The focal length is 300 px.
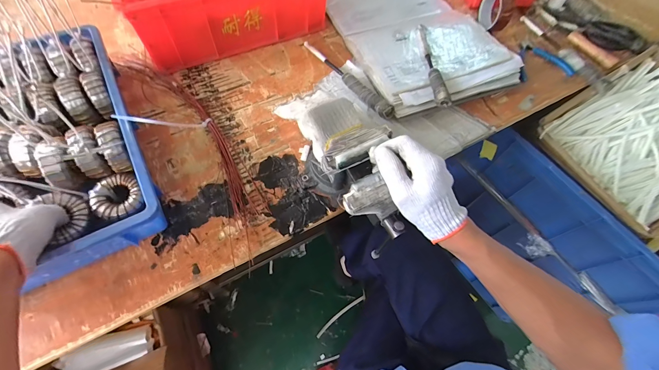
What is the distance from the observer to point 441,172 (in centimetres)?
36.2

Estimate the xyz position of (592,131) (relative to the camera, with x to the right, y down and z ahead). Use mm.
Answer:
(618, -127, 705)

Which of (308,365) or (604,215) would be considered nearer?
(604,215)

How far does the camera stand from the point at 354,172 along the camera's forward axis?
1.421 ft

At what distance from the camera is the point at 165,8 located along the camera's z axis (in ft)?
1.68

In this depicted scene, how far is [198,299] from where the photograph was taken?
1.10 meters

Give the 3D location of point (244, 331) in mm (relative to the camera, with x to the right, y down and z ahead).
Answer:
(-307, 529, 1082)

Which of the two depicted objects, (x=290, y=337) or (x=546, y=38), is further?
(x=290, y=337)

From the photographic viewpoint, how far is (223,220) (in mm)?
476

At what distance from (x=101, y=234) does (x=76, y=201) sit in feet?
0.35

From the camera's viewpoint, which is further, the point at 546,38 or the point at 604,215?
the point at 546,38

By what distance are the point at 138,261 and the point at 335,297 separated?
0.82m

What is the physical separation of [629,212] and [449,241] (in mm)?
503

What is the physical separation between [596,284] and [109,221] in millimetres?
975

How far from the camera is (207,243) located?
1.506 ft

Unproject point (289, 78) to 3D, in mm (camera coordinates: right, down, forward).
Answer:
(-84, -225, 631)

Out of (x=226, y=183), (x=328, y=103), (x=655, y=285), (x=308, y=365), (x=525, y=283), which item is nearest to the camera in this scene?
(x=525, y=283)

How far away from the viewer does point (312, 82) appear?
62.5 cm

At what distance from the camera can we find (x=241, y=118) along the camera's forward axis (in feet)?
1.88

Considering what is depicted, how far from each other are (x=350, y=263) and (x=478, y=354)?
1.493 feet

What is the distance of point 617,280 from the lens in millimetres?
636

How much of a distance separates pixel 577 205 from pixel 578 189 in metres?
0.04

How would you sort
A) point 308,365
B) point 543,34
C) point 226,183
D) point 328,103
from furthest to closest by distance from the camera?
point 308,365, point 543,34, point 226,183, point 328,103
